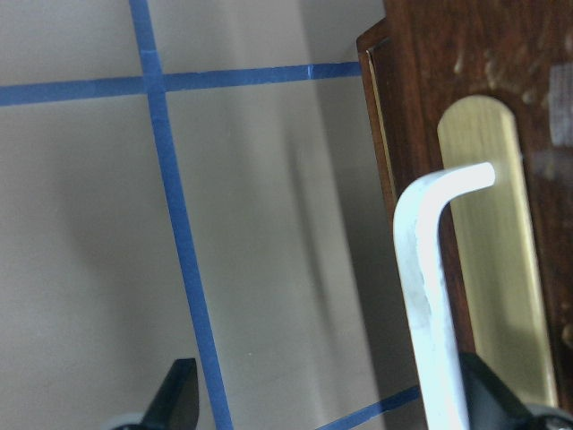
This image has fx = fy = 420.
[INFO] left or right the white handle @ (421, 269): right
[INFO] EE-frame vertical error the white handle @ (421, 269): up: 4.4 centimetres
